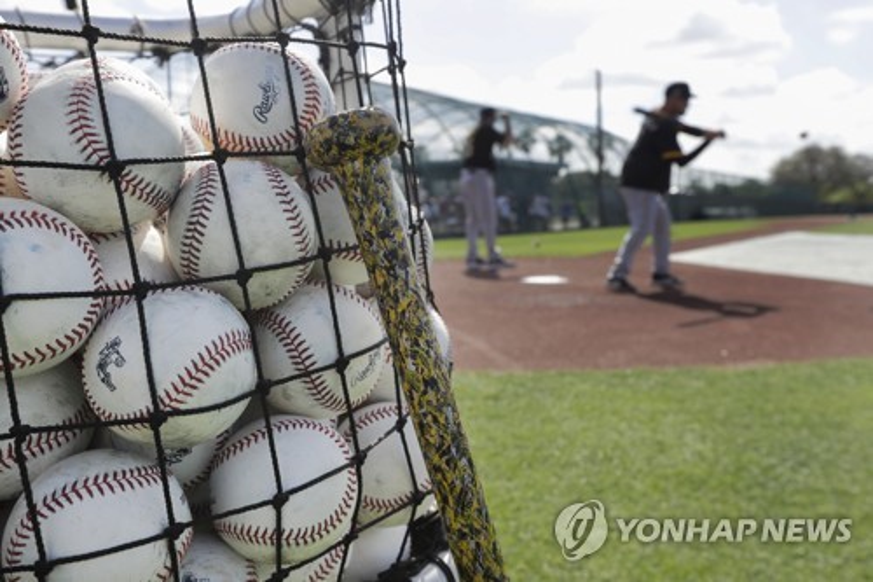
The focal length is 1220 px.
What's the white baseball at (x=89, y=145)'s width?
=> 7.4 cm
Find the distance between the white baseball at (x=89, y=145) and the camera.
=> 49.7 cm
